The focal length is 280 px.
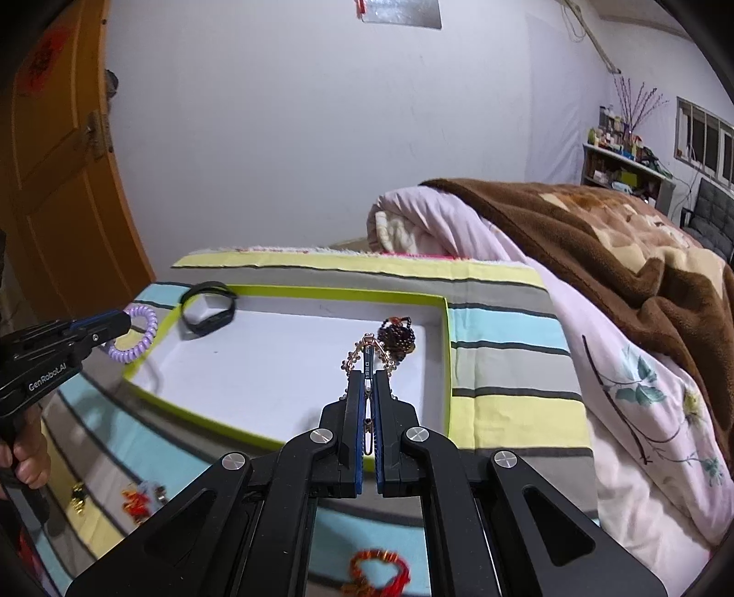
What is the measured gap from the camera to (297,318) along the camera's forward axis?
0.284 metres

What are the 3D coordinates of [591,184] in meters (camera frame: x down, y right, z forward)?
(-0.932, 1.706, 1.464)

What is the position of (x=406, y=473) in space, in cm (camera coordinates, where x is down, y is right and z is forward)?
(4.5, 1.1, 6.7)

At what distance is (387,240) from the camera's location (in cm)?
61.7

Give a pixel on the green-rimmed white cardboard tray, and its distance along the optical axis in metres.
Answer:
(285,290), 0.279 metres

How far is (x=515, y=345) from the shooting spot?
8.98 inches

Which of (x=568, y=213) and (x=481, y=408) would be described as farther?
(x=568, y=213)

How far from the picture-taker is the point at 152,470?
0.493 feet

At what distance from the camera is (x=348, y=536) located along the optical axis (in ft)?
0.416

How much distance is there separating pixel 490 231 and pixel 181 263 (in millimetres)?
561

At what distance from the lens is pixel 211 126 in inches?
33.99

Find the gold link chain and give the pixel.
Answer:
(367, 356)

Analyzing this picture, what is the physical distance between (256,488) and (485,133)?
1649mm

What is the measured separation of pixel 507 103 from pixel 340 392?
1.699 m

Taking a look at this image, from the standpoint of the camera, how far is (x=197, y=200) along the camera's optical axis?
1.040 metres

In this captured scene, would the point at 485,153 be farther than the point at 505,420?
Yes

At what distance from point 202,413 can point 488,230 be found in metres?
0.496

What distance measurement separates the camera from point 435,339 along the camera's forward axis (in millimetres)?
246

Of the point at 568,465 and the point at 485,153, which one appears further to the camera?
the point at 485,153
